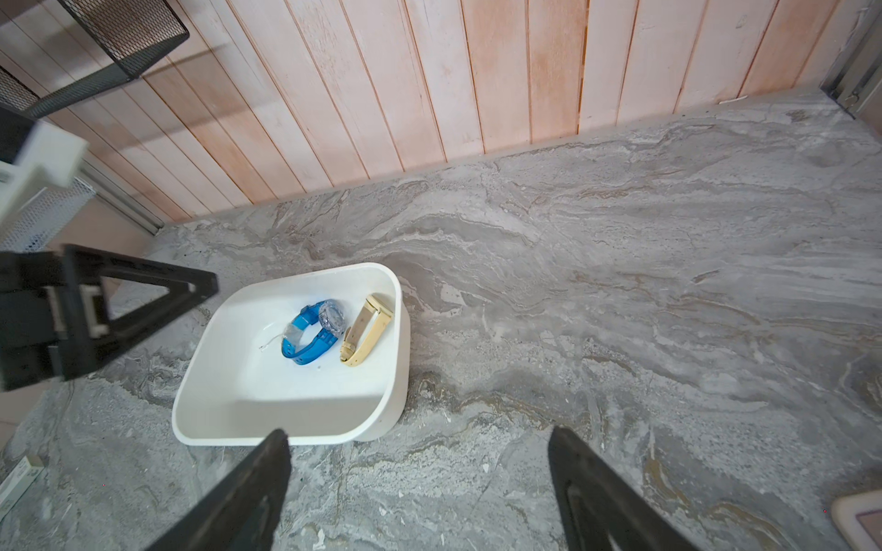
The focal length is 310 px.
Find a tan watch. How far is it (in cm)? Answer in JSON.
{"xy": [353, 352], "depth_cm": 34.0}
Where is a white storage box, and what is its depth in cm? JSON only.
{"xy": [246, 393], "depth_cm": 37.1}
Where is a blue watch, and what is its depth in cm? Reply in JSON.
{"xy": [326, 312], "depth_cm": 35.4}
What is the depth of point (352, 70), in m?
0.44
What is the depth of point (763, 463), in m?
0.21
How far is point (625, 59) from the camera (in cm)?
36.9
